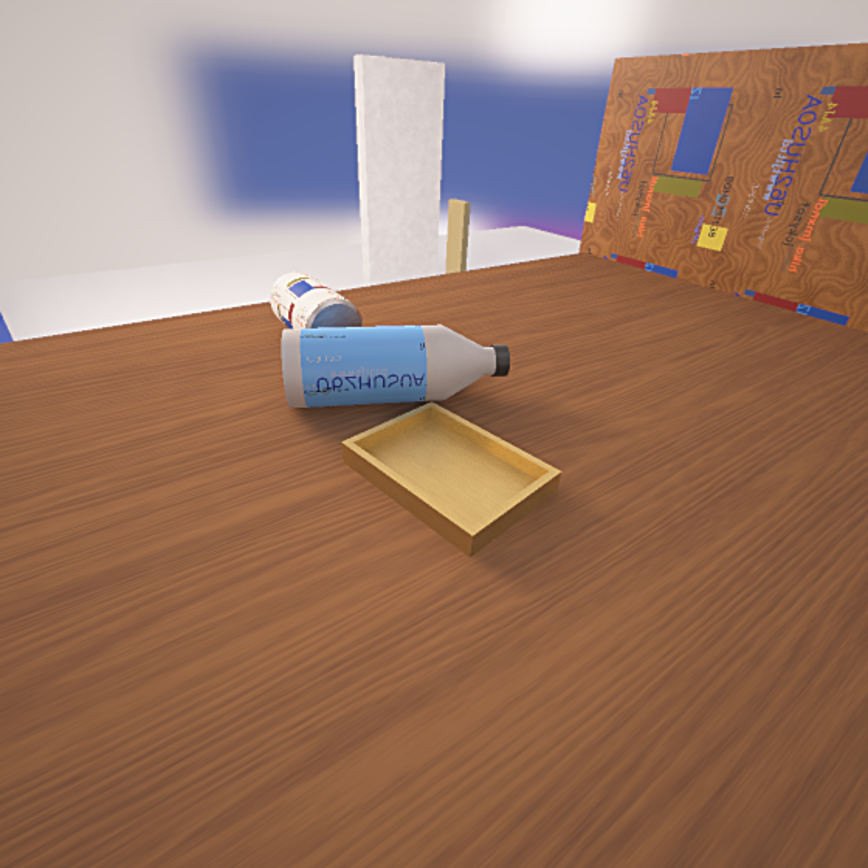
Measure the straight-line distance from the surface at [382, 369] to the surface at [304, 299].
7 in.
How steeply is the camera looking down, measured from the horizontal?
33°.
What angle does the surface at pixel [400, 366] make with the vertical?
23°.
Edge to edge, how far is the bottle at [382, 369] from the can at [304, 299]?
2 in.
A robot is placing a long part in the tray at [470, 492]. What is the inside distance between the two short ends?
5 in.
